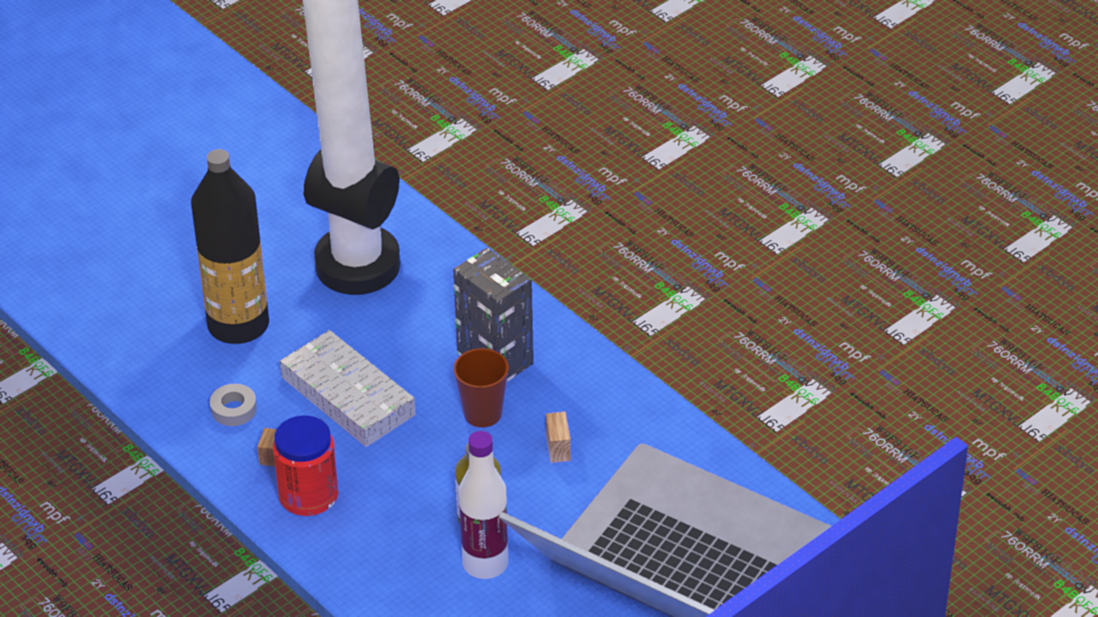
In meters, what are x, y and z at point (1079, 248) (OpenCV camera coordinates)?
(0.973, -0.109, 5.189)

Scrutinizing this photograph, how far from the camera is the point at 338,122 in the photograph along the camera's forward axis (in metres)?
3.832

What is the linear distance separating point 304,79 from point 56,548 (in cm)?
126.3

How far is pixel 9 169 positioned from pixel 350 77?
719 mm

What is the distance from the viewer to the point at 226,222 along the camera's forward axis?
149.91 inches

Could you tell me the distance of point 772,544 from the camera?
12.056 feet

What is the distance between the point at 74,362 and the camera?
394.6cm

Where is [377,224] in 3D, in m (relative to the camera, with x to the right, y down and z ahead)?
(-0.240, -0.117, 3.968)

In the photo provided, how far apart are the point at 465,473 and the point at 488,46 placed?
6.941 ft

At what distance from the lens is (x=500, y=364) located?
382.6cm

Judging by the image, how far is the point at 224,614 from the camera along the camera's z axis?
4.587 m

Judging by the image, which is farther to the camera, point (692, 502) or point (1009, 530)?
point (1009, 530)

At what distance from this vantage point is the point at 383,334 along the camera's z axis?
397.8 centimetres

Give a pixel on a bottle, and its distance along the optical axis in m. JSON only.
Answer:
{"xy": [483, 512], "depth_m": 3.564}

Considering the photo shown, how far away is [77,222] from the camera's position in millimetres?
4154

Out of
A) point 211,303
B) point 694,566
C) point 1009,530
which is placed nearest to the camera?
point 694,566

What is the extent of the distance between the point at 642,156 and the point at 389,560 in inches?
73.11

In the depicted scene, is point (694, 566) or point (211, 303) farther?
point (211, 303)
